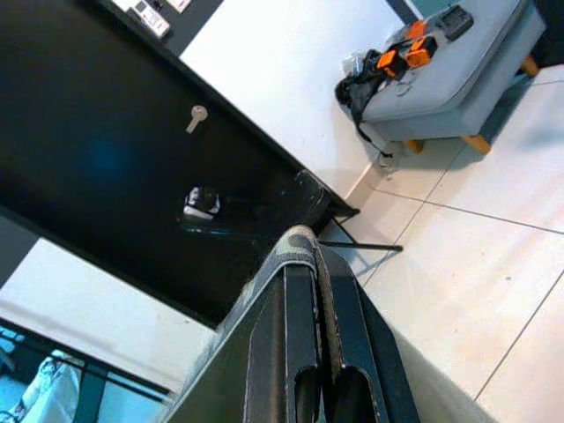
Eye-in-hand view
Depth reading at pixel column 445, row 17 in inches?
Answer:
about 45.5 inches
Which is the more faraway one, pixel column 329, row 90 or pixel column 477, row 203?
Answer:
pixel column 329, row 90
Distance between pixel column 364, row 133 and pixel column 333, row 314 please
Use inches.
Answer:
about 53.7 inches
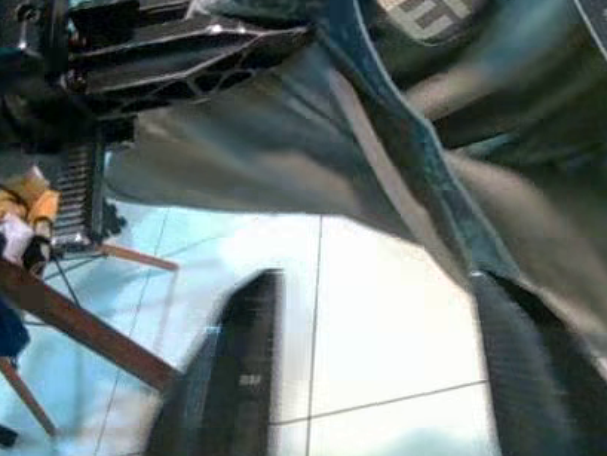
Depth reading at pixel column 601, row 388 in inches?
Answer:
about 3.0 inches
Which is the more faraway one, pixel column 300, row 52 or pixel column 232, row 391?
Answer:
pixel column 300, row 52
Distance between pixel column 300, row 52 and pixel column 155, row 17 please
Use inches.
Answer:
about 1.8 inches
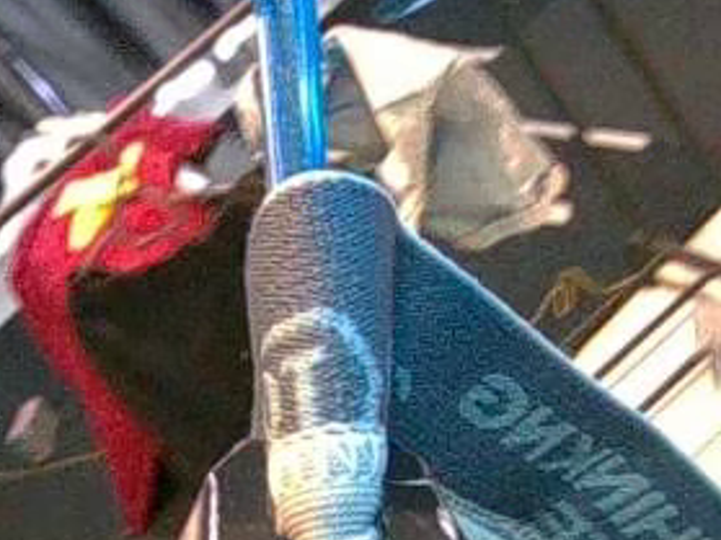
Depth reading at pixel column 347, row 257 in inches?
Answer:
about 3.9 inches
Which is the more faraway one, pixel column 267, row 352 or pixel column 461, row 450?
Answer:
pixel column 461, row 450
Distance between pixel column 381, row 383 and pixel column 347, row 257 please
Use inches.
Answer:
about 0.5 inches
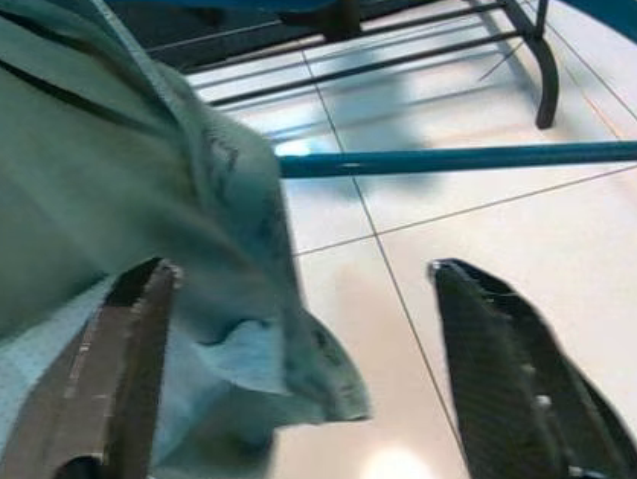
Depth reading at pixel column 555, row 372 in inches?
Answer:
about 3.3 inches
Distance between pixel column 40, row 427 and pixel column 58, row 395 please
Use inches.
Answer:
about 0.2 inches
